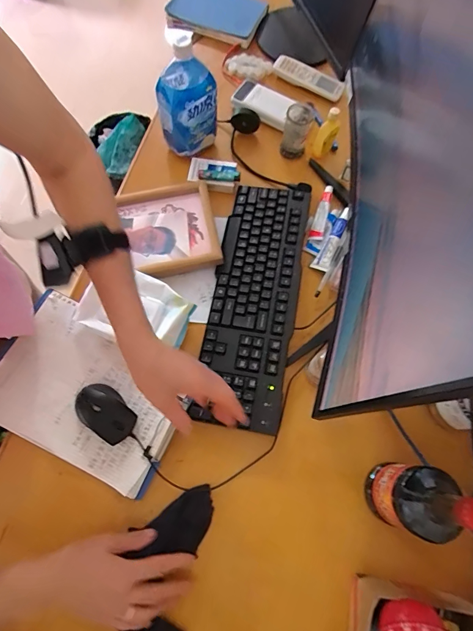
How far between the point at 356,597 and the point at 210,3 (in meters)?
1.215

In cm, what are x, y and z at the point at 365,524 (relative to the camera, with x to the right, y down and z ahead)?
(18.7, 30.3, 52.3)

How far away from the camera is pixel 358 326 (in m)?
0.393

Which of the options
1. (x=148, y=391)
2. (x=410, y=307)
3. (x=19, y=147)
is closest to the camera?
(x=19, y=147)

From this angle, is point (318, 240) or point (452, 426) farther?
point (318, 240)

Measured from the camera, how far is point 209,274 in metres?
0.677

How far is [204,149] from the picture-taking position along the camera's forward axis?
2.451 feet

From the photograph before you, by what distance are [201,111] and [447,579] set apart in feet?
2.698

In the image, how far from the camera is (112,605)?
420 mm

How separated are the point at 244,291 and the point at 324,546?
1.317ft

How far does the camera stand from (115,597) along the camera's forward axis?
42.1 centimetres

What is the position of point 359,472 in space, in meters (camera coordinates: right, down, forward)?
(0.187, 0.240, 0.553)

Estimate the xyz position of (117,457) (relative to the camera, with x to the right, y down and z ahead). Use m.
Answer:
(-0.178, 0.213, 0.541)

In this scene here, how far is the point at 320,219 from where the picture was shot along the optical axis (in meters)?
0.704

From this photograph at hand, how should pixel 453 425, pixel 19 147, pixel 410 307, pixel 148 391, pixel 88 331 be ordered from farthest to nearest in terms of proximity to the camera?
pixel 410 307 → pixel 88 331 → pixel 453 425 → pixel 148 391 → pixel 19 147

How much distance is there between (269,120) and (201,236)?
32.6 centimetres

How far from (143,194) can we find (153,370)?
41.8cm

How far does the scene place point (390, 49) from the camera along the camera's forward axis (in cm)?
85.0

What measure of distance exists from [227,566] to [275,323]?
359mm

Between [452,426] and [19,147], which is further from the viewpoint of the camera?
[452,426]

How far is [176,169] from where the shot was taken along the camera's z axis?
0.757 metres

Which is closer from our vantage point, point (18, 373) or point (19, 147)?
point (19, 147)

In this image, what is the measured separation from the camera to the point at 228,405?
0.453m
